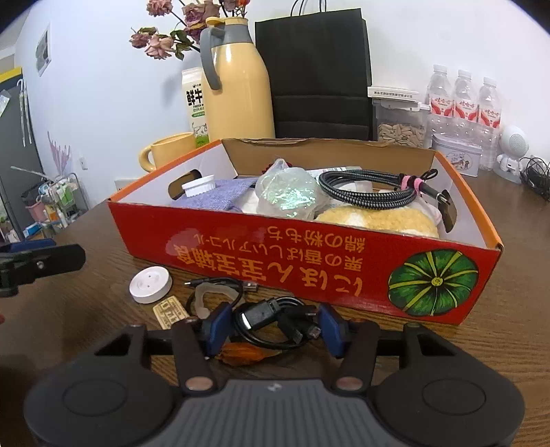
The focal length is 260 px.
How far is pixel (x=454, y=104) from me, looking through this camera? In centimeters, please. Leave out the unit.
38.9
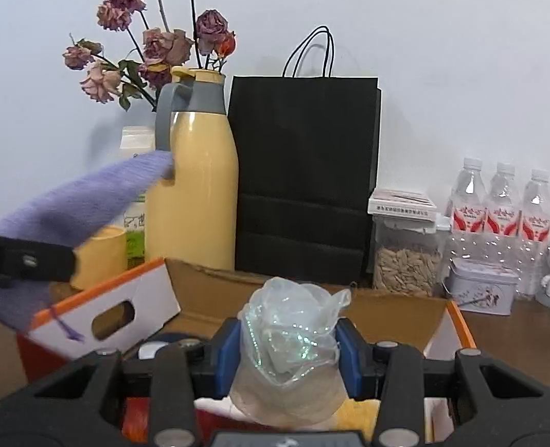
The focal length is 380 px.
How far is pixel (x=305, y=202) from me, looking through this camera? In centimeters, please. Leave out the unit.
59.7
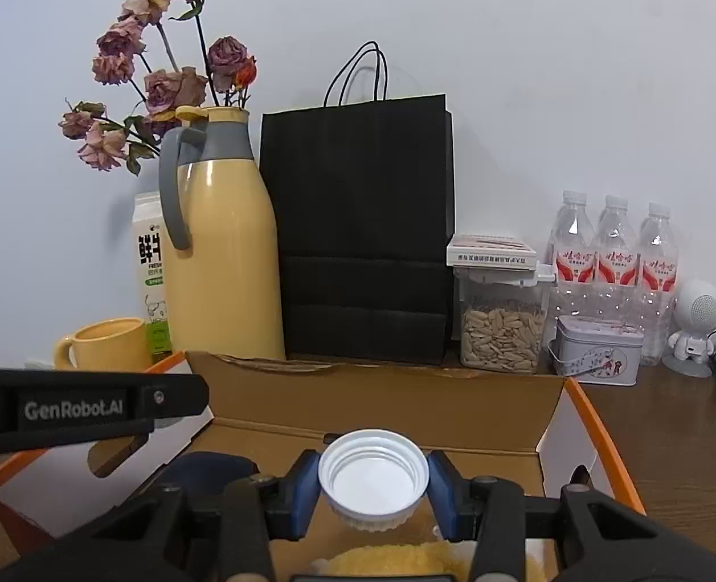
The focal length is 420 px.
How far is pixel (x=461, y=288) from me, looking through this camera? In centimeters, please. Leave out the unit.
47.9
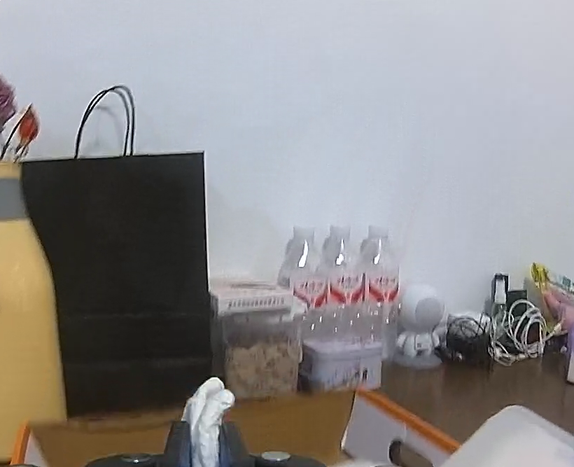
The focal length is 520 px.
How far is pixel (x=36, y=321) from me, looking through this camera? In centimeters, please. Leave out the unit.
47.9
